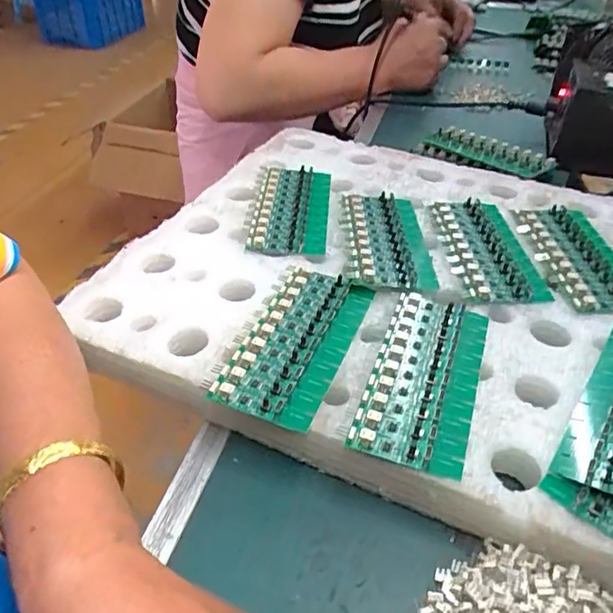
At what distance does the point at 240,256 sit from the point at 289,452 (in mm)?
172

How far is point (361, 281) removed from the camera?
41.9 cm

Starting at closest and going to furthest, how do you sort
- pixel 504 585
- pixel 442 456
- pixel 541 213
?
pixel 504 585 < pixel 442 456 < pixel 541 213

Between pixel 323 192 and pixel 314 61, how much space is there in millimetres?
441

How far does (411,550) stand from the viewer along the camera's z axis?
30.5 cm

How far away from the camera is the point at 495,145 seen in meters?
0.661

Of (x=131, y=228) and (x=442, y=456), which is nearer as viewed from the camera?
(x=442, y=456)

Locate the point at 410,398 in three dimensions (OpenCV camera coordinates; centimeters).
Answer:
(6.1, 5.3, 33.8)

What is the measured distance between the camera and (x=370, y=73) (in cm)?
80.6

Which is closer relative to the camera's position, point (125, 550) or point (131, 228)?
point (125, 550)

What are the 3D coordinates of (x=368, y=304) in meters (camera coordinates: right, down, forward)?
(0.043, -0.002, 0.407)

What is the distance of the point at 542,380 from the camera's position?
1.171ft

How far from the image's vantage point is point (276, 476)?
34.4cm

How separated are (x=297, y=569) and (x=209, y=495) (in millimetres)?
64

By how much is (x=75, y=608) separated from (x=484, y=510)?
7.70 inches

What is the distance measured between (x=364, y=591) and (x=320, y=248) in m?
0.258

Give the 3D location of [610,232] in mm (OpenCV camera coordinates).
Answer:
(261, -63, 500)

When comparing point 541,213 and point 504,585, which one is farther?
point 541,213

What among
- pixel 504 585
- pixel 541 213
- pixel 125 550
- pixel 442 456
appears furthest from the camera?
pixel 541 213

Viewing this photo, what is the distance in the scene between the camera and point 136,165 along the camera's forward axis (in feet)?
5.227

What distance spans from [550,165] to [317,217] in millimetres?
293

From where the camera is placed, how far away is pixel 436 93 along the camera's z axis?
0.878 metres

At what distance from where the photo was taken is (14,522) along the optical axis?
21.6 centimetres
